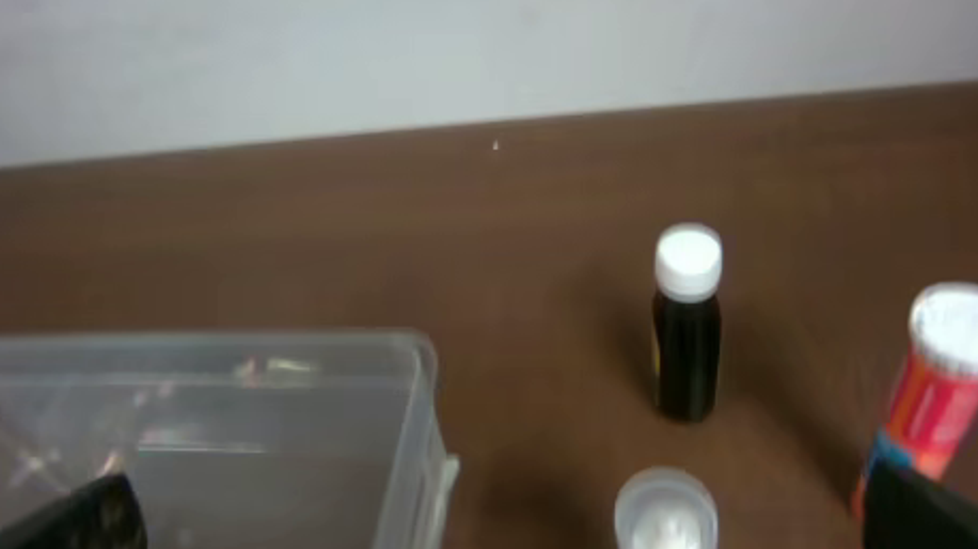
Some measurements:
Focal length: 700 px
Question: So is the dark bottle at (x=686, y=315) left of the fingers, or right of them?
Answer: Right.

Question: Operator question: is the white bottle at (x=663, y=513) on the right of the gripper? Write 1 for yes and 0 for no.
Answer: 1

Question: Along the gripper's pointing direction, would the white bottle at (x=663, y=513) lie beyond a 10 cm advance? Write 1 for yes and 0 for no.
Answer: 0

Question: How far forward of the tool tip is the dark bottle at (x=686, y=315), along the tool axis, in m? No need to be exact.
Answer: 0.22 m.

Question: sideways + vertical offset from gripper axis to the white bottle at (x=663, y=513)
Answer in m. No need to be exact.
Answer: 0.06 m right and 0.08 m down.

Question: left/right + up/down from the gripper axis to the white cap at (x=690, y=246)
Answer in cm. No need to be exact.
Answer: 10 cm right and 6 cm down.

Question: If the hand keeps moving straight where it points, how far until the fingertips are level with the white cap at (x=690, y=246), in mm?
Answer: 227 mm.

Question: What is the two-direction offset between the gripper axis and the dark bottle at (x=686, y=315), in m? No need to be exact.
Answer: 0.10 m right and 0.09 m down.

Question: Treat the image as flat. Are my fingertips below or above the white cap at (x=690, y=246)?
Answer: Below.

